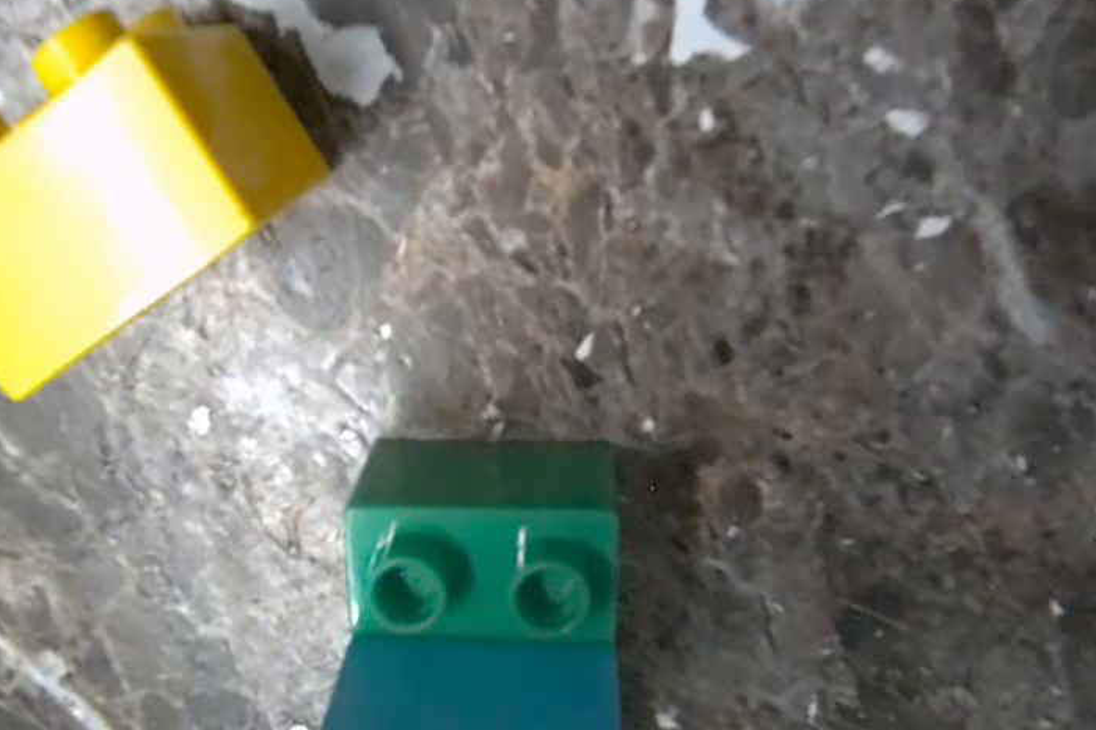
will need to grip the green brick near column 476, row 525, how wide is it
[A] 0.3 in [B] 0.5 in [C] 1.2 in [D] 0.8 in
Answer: [C] 1.2 in
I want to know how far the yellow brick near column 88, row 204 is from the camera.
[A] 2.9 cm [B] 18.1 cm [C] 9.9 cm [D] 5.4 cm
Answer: [C] 9.9 cm
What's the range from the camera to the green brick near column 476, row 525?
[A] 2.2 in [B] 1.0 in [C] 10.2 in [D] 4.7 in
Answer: [D] 4.7 in
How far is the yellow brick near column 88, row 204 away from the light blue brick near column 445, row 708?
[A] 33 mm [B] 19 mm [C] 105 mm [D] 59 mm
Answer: [D] 59 mm
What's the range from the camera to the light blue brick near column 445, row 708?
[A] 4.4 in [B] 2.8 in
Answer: [A] 4.4 in
